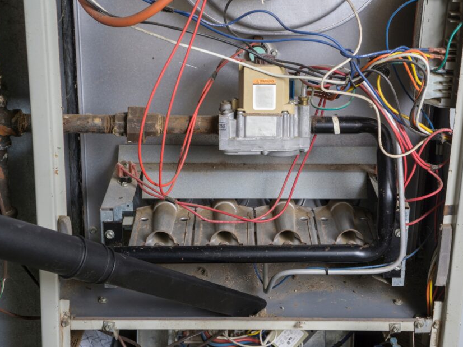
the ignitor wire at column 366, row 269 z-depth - 105.2 centimetres.
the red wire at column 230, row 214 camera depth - 107.5 centimetres.
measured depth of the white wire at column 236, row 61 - 99.0 centimetres.
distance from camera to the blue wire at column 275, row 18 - 106.0 centimetres.
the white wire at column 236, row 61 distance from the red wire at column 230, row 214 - 20.4 centimetres.
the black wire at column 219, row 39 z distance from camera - 105.3 centimetres.
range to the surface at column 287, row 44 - 112.5 centimetres.
